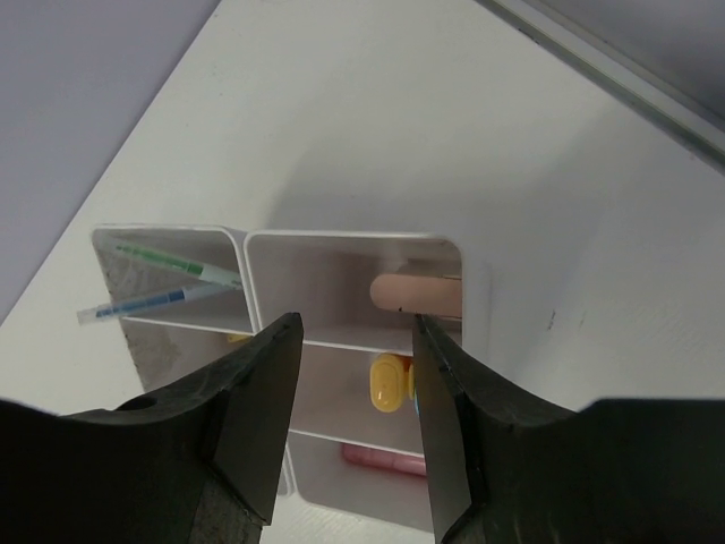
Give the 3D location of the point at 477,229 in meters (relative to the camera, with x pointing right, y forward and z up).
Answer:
(0.068, 0.289, 0.026)

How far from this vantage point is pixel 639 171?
0.847ft

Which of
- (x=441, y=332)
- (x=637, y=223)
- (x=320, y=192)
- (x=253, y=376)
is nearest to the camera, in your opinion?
(x=253, y=376)

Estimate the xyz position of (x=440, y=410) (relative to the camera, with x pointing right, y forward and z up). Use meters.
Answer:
(0.014, 0.090, -0.029)

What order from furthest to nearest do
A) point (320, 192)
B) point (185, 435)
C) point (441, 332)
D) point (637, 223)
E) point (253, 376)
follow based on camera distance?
1. point (320, 192)
2. point (637, 223)
3. point (441, 332)
4. point (253, 376)
5. point (185, 435)

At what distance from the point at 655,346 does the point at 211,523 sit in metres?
0.26

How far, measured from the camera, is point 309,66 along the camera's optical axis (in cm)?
33.8

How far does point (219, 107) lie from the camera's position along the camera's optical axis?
366 millimetres

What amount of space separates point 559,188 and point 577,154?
23 millimetres

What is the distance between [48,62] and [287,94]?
170 millimetres

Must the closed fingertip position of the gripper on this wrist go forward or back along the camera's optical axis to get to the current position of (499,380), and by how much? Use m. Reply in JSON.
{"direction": "back", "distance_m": 0.059}

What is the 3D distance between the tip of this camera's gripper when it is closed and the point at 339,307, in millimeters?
124

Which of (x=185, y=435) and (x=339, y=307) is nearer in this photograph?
(x=185, y=435)

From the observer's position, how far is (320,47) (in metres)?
0.34

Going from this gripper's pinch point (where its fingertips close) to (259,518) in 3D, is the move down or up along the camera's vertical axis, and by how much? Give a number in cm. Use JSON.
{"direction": "down", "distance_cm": 3.7}

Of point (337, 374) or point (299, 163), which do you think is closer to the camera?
point (337, 374)

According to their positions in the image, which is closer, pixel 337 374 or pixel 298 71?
pixel 337 374

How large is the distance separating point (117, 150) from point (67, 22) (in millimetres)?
120

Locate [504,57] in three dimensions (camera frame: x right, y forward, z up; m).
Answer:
(0.086, 0.288, 0.138)

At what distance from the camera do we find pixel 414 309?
29.6cm

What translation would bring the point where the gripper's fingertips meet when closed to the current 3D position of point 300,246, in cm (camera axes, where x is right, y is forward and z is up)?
(-2.9, 7.0, 3.0)

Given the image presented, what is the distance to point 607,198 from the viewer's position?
263 millimetres

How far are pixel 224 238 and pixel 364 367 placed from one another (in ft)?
0.48

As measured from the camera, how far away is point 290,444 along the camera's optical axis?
0.23 m

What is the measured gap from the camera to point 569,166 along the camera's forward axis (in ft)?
0.89

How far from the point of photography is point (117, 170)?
1.323ft

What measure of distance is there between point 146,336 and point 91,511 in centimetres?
23.5
